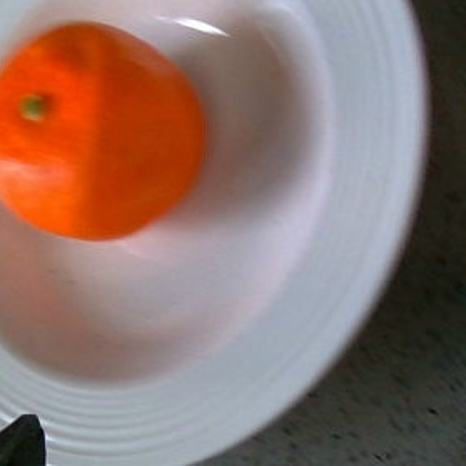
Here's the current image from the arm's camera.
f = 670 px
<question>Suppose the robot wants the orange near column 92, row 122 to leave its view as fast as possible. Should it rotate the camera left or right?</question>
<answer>right</answer>
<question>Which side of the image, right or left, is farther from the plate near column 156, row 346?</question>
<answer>right</answer>
